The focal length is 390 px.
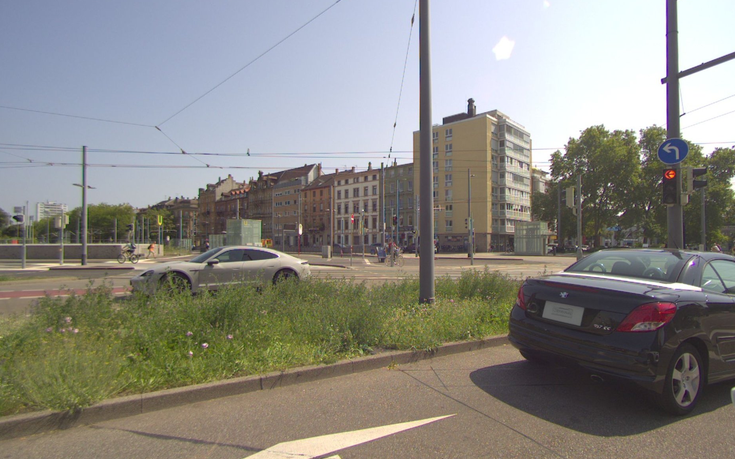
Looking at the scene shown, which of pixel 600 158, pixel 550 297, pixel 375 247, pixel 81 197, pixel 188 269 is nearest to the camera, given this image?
pixel 550 297

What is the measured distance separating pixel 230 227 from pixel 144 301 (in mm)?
44913

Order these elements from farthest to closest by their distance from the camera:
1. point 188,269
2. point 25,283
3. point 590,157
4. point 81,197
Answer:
point 590,157 → point 81,197 → point 25,283 → point 188,269

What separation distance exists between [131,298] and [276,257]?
18.9ft

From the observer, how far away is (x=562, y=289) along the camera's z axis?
12.5 ft

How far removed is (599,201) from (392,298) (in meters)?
64.1

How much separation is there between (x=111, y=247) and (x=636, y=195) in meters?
69.1

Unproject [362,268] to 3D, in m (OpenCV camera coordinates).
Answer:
(-0.24, 2.02, 20.88)

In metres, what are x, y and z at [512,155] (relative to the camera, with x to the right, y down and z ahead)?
(26.96, -13.10, 71.72)

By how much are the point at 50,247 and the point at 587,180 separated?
68753mm

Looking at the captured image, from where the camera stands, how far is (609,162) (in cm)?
5524

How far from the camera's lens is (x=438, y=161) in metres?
72.7

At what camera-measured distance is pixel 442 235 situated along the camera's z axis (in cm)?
7201

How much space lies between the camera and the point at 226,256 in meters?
10.8

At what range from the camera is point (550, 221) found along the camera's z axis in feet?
218

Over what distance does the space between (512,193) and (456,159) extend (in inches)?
478

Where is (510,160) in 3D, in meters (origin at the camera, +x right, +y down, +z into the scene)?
(26.20, -12.07, 71.06)

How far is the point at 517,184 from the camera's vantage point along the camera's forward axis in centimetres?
7349

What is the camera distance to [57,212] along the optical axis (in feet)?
84.9

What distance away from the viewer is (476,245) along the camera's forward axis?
67.0m

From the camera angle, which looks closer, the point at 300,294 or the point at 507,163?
the point at 300,294

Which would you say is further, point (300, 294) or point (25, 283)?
point (25, 283)

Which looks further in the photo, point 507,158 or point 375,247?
point 507,158
